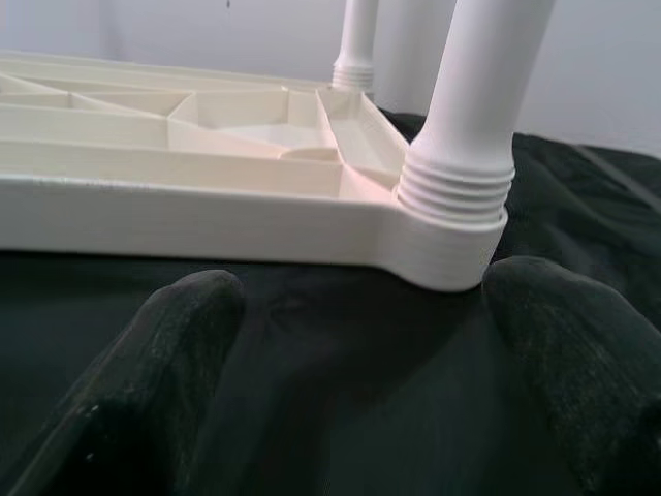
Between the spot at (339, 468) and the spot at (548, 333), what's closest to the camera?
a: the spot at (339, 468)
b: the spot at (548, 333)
b

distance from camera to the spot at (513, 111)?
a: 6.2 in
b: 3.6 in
a

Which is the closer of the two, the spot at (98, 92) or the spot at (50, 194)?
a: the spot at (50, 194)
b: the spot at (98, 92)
a

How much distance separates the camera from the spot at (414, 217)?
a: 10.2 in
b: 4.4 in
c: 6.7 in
c

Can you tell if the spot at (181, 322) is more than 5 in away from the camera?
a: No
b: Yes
a

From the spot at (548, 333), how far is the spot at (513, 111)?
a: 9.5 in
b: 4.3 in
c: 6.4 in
b

